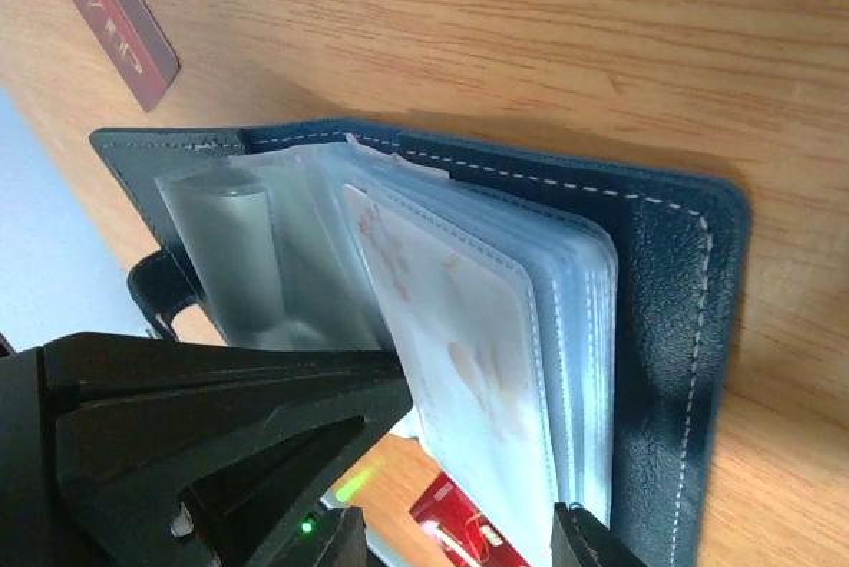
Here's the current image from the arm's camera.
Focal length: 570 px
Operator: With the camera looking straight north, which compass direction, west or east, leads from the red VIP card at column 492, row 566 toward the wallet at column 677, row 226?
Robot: East.
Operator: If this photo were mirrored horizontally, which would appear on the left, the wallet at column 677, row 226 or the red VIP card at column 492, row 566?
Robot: The wallet.
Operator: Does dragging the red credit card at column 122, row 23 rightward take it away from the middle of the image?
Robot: No.
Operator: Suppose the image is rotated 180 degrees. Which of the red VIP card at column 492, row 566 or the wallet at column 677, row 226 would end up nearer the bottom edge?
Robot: The wallet.
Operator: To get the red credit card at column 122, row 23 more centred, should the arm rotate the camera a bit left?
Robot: Yes.
